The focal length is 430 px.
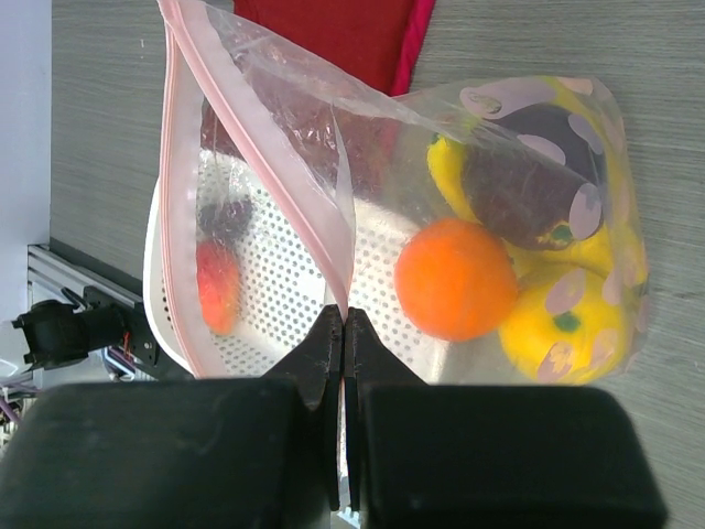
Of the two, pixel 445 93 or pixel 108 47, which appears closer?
pixel 445 93

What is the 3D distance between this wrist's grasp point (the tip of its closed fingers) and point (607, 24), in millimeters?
319

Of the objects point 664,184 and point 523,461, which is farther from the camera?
point 664,184

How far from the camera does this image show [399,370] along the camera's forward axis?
0.088 m

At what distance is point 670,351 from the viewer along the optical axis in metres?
0.320

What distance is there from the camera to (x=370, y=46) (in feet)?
1.240

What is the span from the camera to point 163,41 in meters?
0.561

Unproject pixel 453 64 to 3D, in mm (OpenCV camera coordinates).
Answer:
(87, -175, 375)

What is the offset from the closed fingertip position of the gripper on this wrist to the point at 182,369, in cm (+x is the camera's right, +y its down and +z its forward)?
(-24.4, 13.4, 46.8)

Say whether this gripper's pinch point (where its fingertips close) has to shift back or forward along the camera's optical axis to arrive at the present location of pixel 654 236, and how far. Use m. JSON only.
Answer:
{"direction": "forward", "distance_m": 0.167}

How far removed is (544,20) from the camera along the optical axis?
1.103ft

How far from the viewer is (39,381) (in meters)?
0.826

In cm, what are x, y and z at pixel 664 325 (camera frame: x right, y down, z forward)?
(23.3, 4.6, 32.0)

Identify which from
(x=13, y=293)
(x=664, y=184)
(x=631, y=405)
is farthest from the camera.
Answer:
(x=13, y=293)

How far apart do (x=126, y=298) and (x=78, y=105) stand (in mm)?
319

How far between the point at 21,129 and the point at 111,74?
26.5 cm

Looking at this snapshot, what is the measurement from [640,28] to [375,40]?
201mm

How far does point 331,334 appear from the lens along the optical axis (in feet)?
0.366

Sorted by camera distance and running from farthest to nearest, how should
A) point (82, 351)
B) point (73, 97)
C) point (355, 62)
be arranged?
point (73, 97)
point (82, 351)
point (355, 62)

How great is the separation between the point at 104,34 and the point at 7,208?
0.383 metres

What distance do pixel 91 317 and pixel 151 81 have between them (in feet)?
1.151

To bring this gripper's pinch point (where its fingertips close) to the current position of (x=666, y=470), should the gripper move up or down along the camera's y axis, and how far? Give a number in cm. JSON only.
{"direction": "down", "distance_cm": 14.2}

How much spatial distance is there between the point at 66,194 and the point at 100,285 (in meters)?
0.177

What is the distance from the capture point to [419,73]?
0.392 meters

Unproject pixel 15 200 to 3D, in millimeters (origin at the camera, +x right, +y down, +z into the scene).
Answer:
(-618, -117, 780)

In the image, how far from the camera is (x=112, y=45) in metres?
0.618

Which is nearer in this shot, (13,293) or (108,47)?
(108,47)
